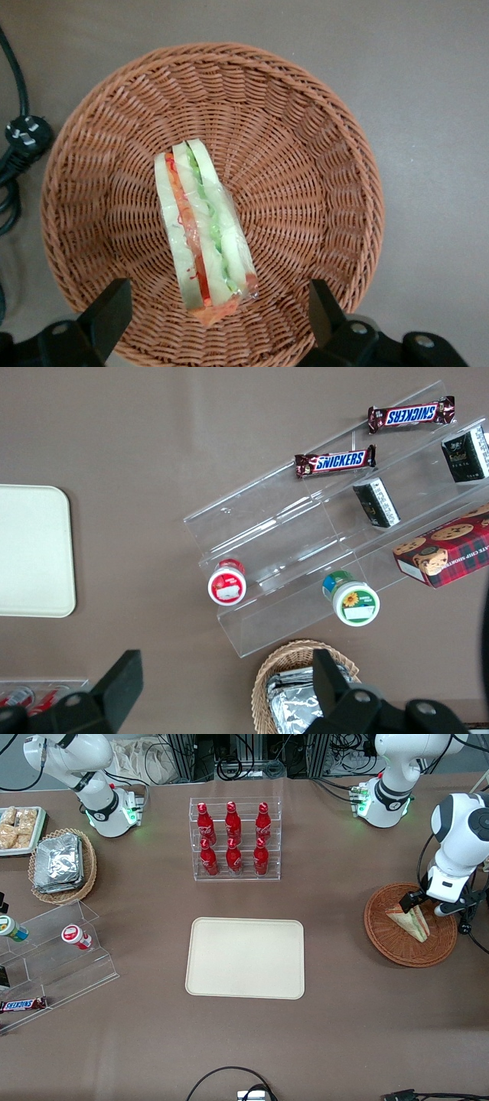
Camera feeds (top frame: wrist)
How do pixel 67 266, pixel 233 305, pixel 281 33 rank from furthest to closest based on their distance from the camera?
pixel 281 33
pixel 67 266
pixel 233 305

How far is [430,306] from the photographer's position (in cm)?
31.3

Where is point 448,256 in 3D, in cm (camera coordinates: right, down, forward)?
(21.0, 7.5, 31.0)

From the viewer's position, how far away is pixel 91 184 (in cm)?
28.6

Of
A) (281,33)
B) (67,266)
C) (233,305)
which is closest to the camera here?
(233,305)

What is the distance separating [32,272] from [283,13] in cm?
37.0

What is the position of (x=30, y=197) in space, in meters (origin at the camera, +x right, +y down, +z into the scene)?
(-0.222, 0.014, 0.314)

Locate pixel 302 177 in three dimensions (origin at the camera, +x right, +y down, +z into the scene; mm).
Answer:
(56, -6, 292)

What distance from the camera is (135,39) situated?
11.90 inches

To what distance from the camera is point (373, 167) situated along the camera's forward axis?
0.810 ft

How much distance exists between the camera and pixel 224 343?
28.5 cm

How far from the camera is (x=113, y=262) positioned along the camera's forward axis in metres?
0.303

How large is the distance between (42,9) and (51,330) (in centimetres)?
32.7

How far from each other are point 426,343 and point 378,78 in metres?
0.269

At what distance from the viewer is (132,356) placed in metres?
0.264

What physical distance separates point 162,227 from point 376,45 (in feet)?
0.909

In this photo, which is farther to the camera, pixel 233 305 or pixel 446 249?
pixel 446 249

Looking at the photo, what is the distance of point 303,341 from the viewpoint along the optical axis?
262 millimetres

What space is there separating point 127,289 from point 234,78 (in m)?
0.192

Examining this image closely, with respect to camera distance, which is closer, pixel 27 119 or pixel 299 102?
pixel 299 102

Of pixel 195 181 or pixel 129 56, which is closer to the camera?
pixel 195 181

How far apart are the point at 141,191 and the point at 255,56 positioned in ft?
0.535

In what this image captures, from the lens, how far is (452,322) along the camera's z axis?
31.4cm
